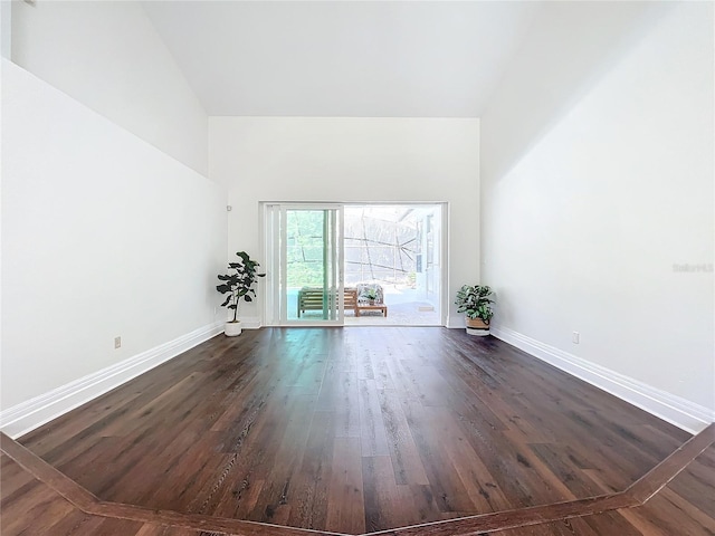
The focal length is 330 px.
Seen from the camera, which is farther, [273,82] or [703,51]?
[273,82]

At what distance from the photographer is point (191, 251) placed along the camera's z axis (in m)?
4.36

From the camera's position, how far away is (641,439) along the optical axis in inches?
80.4

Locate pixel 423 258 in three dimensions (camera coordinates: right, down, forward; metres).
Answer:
(1.97, -0.28, 9.77)

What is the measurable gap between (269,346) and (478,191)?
4192 mm

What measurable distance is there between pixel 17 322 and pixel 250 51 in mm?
4082

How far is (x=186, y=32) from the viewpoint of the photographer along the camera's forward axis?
13.7ft

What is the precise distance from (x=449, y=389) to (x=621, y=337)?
147cm

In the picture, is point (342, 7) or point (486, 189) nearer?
point (342, 7)

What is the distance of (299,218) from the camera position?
18.8ft

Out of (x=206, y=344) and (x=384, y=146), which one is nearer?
(x=206, y=344)

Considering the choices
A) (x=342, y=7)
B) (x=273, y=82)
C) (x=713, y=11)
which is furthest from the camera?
(x=273, y=82)

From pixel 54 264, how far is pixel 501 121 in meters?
5.37

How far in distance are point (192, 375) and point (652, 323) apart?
12.9 feet

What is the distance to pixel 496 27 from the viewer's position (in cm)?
409

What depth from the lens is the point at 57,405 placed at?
7.74ft

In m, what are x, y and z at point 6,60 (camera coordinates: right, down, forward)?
(-2.15, -1.27, 2.02)

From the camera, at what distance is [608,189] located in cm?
286

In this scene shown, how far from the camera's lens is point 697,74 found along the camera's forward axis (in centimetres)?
215

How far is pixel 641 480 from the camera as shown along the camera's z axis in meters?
1.63

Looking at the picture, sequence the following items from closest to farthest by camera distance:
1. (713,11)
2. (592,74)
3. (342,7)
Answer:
(713,11)
(592,74)
(342,7)

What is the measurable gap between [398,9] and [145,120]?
3280 mm

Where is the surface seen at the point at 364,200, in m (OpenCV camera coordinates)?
(0.12, -1.15, 5.60)
